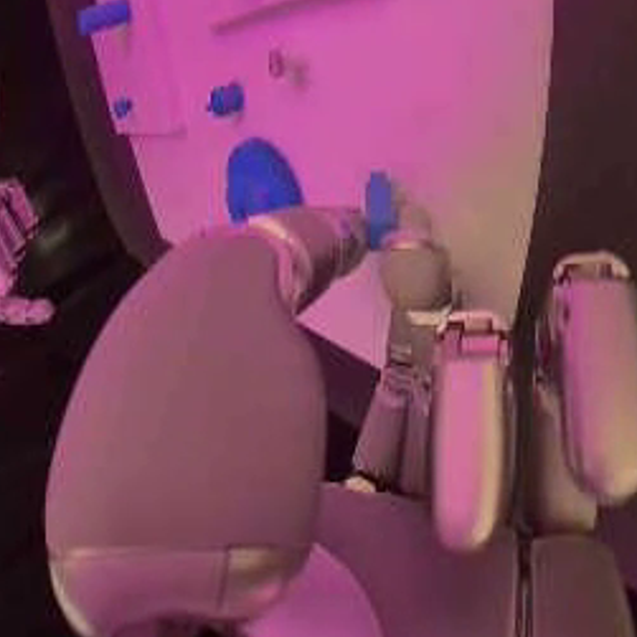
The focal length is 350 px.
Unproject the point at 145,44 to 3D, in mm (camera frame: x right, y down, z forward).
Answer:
(-129, -158, 204)

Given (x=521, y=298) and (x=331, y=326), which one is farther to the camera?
(x=331, y=326)

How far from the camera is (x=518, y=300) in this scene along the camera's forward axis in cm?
13.4

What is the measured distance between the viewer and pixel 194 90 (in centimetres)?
20.2

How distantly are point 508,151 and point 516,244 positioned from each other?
32 mm

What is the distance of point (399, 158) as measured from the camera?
0.448ft

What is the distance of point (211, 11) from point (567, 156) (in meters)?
0.179

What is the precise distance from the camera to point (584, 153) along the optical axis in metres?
0.089

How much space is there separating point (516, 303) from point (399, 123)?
7.9 centimetres

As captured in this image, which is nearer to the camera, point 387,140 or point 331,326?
point 387,140

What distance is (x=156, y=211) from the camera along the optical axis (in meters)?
0.357

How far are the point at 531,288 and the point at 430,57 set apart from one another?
0.084 metres

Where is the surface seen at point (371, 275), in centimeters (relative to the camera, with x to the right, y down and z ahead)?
(2.8, -1.8, 18.2)

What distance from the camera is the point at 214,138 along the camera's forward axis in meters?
0.214

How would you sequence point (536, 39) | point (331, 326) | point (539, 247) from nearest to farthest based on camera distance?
point (536, 39) < point (539, 247) < point (331, 326)

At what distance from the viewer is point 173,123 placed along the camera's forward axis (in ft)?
0.751

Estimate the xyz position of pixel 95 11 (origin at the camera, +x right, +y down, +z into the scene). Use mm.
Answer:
(-154, -163, 169)

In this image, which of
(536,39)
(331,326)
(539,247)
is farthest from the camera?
(331,326)

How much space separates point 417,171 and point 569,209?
62 mm

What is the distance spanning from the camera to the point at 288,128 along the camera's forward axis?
16.8 centimetres

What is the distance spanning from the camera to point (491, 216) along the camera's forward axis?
12.3cm

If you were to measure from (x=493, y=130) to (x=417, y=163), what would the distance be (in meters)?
0.034

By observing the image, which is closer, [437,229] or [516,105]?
[516,105]
